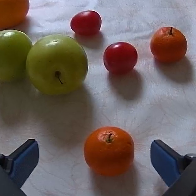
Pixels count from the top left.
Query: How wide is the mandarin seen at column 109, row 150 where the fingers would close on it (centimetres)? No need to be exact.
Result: ~4 centimetres
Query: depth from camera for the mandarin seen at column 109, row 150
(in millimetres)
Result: ~157 millimetres
